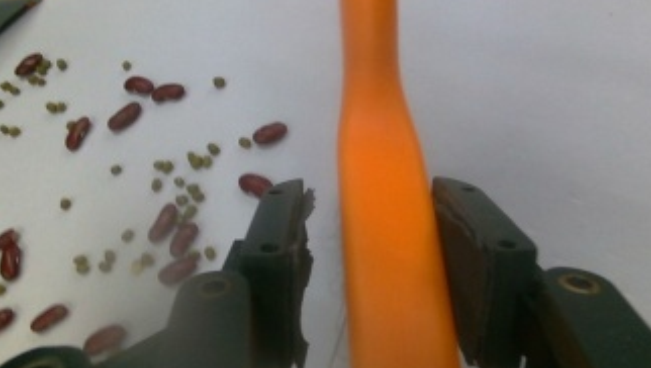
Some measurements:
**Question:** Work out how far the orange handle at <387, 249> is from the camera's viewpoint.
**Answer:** 8.2 cm.

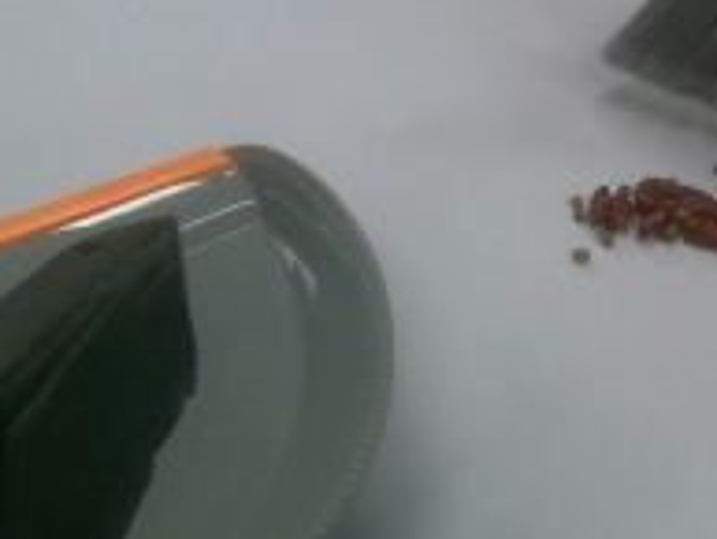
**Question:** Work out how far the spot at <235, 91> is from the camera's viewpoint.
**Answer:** 29.5 cm.

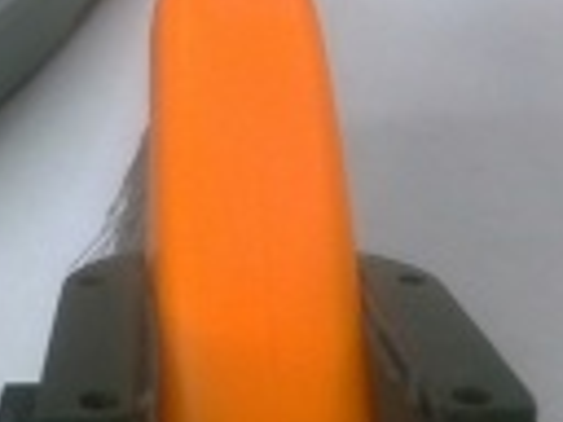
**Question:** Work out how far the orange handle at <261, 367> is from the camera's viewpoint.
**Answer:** 8.7 cm.

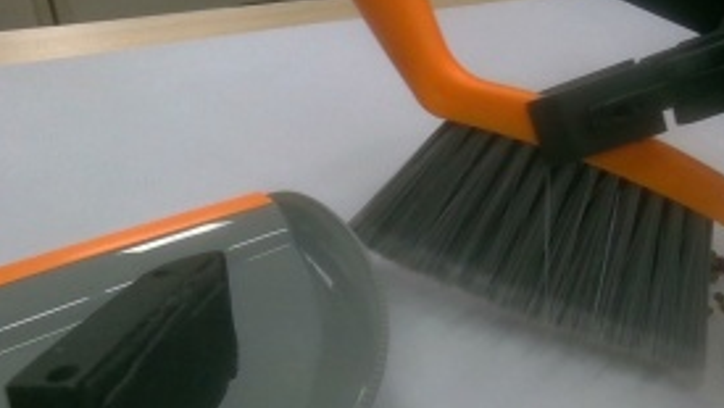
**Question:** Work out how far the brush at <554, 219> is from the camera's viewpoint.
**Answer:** 19.9 cm.

